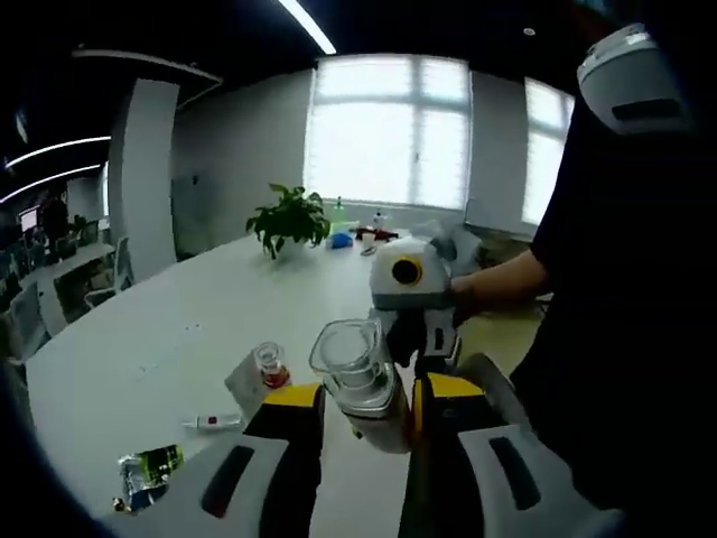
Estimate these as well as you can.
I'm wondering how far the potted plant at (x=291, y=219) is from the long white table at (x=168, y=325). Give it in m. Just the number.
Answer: 0.67
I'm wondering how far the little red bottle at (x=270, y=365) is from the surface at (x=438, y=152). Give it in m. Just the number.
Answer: 2.49
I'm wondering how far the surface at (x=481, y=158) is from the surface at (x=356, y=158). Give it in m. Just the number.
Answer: 1.32
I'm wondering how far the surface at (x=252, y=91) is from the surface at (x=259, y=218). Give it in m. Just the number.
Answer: 2.50
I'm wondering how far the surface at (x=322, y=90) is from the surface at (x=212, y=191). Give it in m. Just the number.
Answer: 1.93
